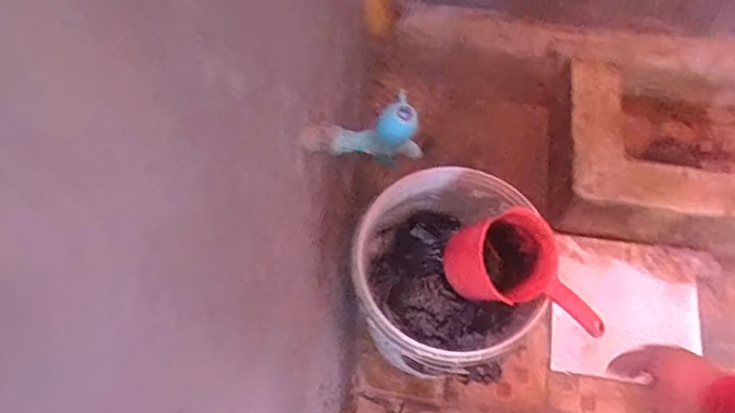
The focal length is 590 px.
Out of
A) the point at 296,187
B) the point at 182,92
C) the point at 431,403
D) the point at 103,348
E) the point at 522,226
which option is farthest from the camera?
the point at 431,403

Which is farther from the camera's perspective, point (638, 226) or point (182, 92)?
point (638, 226)

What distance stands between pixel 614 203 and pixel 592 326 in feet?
1.147

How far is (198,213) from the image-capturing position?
0.345 m

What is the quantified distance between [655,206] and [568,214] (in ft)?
0.642

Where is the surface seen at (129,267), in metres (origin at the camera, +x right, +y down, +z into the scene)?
(-0.107, 0.028, 0.263)

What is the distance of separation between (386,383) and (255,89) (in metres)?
0.869

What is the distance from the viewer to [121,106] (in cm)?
25.2

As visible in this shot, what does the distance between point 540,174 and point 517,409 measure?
0.503m

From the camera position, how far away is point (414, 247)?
0.939 m

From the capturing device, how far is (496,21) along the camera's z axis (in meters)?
1.253

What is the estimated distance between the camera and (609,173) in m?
1.145

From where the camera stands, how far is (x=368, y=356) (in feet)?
3.997

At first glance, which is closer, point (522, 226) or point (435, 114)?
point (522, 226)

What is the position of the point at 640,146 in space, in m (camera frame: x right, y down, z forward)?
(0.667, -0.148, 1.433)

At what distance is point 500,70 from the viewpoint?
1.347m

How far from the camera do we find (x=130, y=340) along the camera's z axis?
27.1 cm

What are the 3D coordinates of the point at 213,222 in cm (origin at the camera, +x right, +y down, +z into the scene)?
(-9.9, 1.0, 37.7)

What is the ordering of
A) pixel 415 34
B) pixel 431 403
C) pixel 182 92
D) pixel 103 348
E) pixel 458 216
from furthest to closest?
1. pixel 415 34
2. pixel 431 403
3. pixel 458 216
4. pixel 182 92
5. pixel 103 348

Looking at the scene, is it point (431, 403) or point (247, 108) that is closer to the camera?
point (247, 108)

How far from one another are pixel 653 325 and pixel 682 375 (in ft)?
2.444

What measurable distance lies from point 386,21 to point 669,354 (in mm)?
926

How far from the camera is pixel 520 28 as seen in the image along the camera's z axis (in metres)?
1.241
